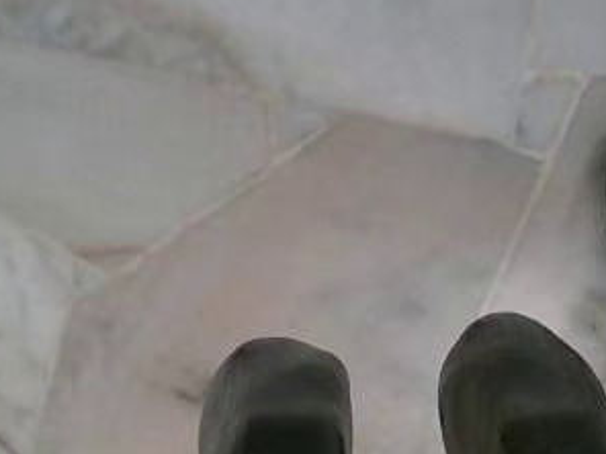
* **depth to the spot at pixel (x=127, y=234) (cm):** 69.2
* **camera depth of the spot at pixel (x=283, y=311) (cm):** 66.6
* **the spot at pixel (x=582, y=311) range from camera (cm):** 61.0
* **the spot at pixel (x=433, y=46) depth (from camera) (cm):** 61.3
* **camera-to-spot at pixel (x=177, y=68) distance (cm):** 66.2
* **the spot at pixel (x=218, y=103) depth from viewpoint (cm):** 65.7
